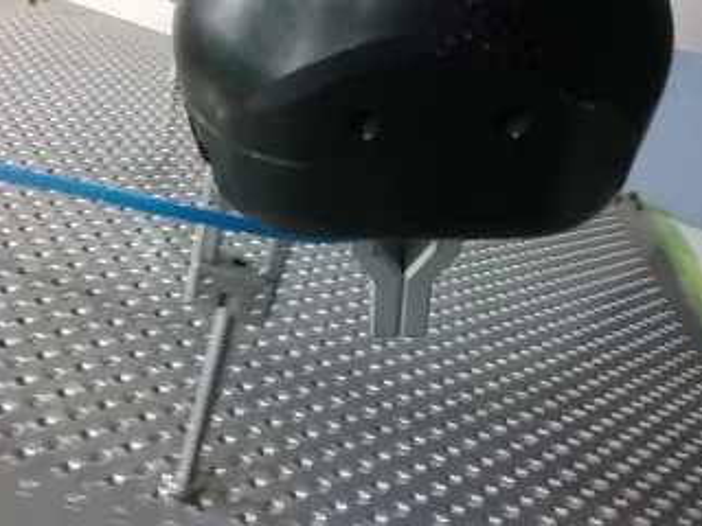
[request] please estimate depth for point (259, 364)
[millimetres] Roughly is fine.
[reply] 383 mm.
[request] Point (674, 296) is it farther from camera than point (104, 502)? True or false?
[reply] True.
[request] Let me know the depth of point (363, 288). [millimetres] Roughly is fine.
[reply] 486 mm.
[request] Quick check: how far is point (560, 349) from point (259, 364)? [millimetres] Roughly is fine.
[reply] 240 mm.
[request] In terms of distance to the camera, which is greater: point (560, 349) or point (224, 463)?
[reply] Point (560, 349).
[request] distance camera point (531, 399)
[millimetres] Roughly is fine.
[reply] 435 mm.
